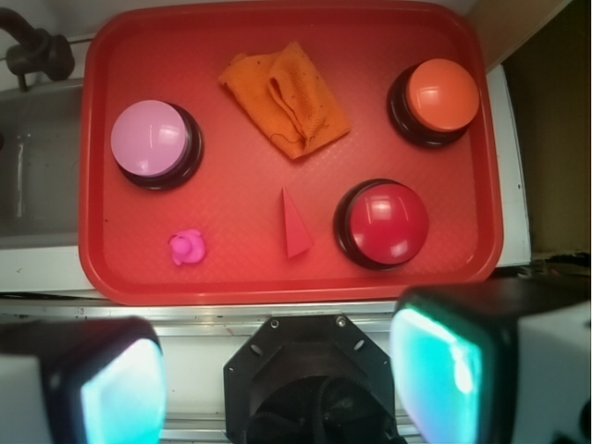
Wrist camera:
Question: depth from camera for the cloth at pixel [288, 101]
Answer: 11.0 inches.

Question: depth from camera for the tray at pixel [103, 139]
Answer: 11.6 inches.

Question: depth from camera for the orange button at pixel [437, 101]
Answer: 10.6 inches.

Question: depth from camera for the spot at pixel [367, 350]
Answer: 10.7 inches.

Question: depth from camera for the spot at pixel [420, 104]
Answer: 10.6 inches.

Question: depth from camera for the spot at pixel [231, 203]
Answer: 11.5 inches.

